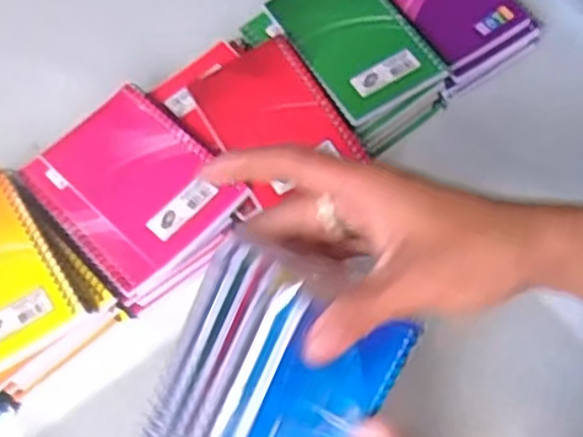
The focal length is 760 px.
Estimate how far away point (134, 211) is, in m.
0.507
